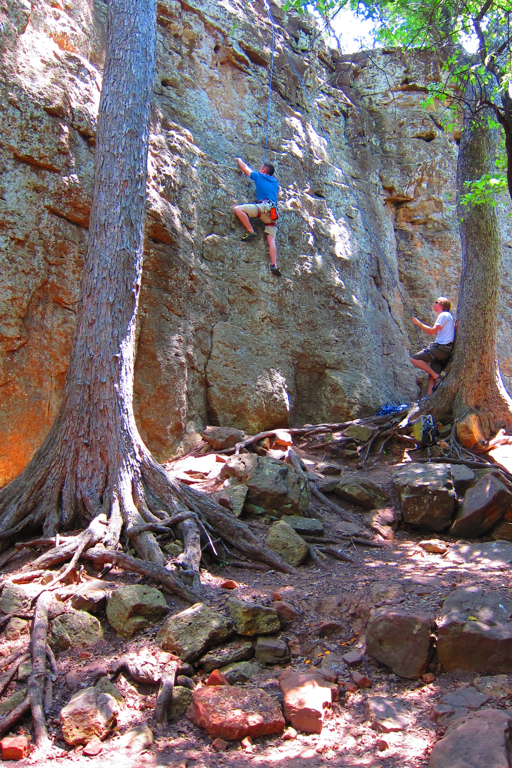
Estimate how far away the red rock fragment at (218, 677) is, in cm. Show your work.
Edge pixels: (206, 682), (228, 682)
True size: about 13.0 cm
Size in pixels = 228 - 206 = 22 px
Focal length: about 520 px
Depth = focal length * true size / size in pixels = 520 * 13.0 / 22 = 307.3 cm
